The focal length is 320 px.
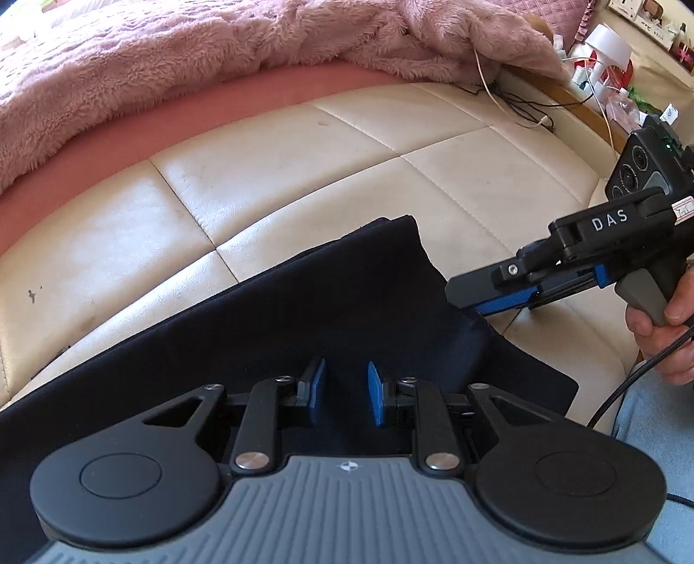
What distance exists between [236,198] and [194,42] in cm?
23.4

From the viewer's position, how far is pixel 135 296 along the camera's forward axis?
0.173 m

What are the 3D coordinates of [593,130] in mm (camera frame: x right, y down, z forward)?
(433, -282, 391)

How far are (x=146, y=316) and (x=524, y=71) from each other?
27.25 inches

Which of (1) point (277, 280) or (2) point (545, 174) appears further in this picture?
(2) point (545, 174)

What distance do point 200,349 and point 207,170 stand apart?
16.9 cm

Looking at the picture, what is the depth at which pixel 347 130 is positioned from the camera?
11.91 inches

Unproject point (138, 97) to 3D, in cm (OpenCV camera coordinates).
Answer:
(-22.4, -20.6, 24.6)

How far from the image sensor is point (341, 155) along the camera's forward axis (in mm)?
277

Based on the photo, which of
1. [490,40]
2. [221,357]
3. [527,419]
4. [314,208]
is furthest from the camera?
[490,40]

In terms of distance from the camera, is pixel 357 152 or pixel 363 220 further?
pixel 357 152

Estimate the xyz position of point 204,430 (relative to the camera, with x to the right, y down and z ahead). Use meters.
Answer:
(-0.036, 0.035, 0.070)

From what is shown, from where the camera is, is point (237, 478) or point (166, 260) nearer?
point (237, 478)

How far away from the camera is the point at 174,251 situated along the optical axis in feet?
0.642

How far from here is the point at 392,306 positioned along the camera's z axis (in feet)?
0.596

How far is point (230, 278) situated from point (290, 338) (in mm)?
59

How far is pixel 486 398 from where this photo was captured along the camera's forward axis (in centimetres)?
8.6

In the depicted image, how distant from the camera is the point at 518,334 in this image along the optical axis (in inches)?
8.06

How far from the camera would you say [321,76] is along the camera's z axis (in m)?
0.369

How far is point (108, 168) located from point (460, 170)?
0.350 meters

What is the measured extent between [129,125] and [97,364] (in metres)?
0.268

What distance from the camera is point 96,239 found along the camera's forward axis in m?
0.190

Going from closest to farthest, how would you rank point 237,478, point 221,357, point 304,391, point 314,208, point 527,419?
point 237,478
point 527,419
point 304,391
point 221,357
point 314,208
